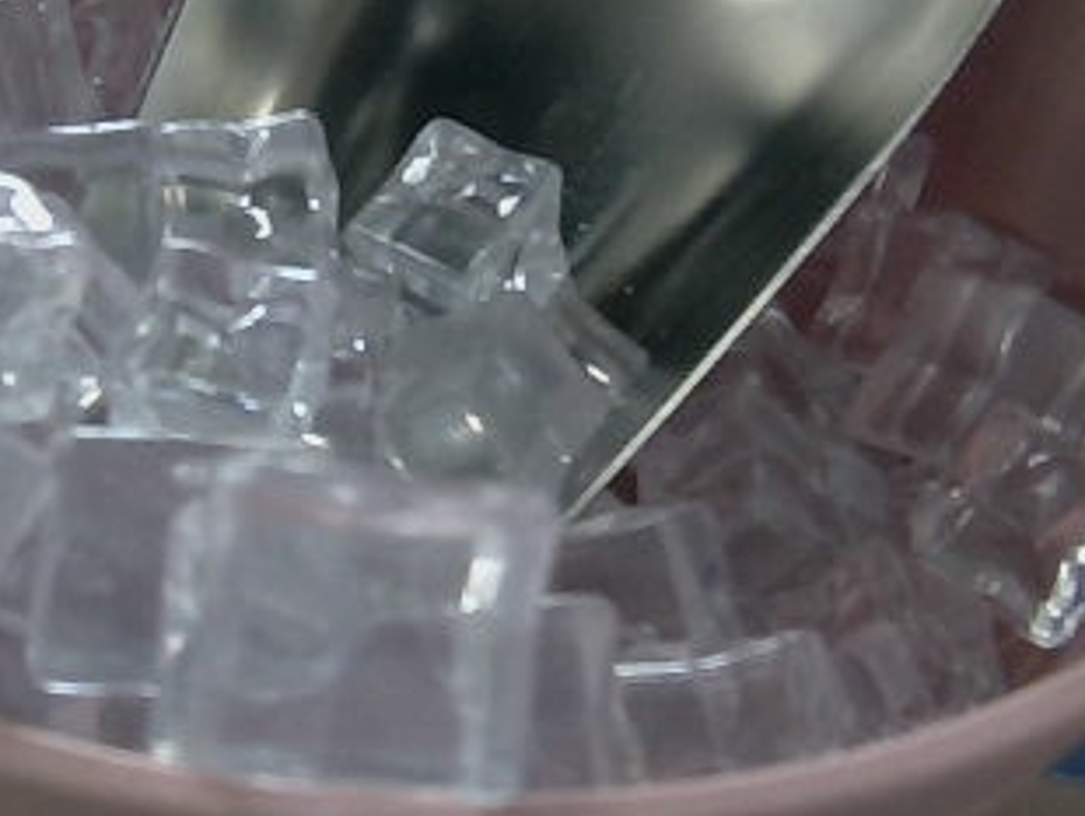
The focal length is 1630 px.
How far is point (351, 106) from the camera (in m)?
0.214
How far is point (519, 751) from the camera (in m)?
0.127
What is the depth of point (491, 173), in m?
0.210
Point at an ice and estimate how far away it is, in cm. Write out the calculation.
Pixel: (351, 604)
Endpoints: (342, 780), (369, 470)
Size in the image = √((369 − 342)² + (780 − 470)²) = 311 px
Physical size ≈ 2.4 cm
Distance from the camera = focal length × physical size / size in the image = 1630 × 2.4 / 311 = 12.6 cm
